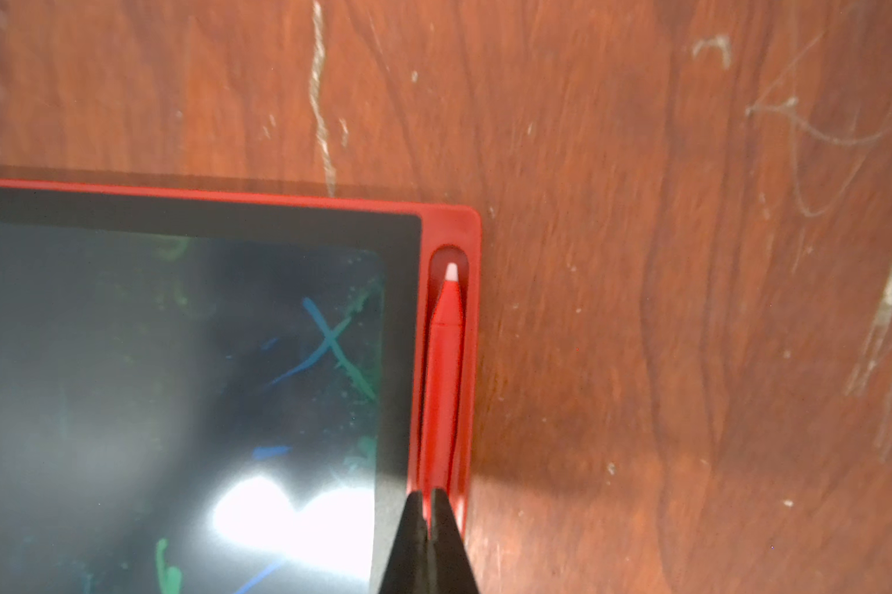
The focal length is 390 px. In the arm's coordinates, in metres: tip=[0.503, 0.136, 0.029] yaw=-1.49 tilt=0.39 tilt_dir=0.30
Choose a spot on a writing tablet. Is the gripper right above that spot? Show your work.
Writing tablet: at (156, 355)
Where the gripper would land: (438, 496)
Offset right in the image ≈ -0.082 m
Offset up in the image ≈ 0.032 m
Image right, in the arm's axes = (cos(yaw), sin(yaw)) = (cos(-1.49), sin(-1.49)) = (0.081, -0.997)
Image up, in the arm's axes = (-sin(yaw), cos(yaw)) = (0.997, 0.081)
Move = offset right × image right + offset up × image up = -0.082 × (0.081, -0.997) + 0.032 × (0.997, 0.081) = (0.025, 0.084) m
New position = tip + move = (0.503, 0.136) + (0.025, 0.084) = (0.528, 0.220) m
Distance to move = √(0.025² + 0.084²) = 0.088 m
Lined up (within 0.02 m)? 0.088 ≥ 0.02, so no
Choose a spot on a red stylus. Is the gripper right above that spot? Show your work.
Red stylus: at (446, 326)
Where the gripper would land: (438, 496)
Offset right in the image ≈ 0.001 m
Offset up in the image ≈ 0.042 m
Image right, in the arm's axes = (cos(yaw), sin(yaw)) = (cos(-1.49), sin(-1.49)) = (0.081, -0.997)
Image up, in the arm's axes = (-sin(yaw), cos(yaw)) = (0.997, 0.081)
Move = offset right × image right + offset up × image up = 0.001 × (0.081, -0.997) + 0.042 × (0.997, 0.081) = (0.042, 0.002) m
New position = tip + move = (0.503, 0.136) + (0.042, 0.002) = (0.545, 0.138) m
Distance to move = √(0.042² + 0.002²) = 0.042 m
Lined up (within 0.02 m)? 0.042 ≥ 0.02, so no
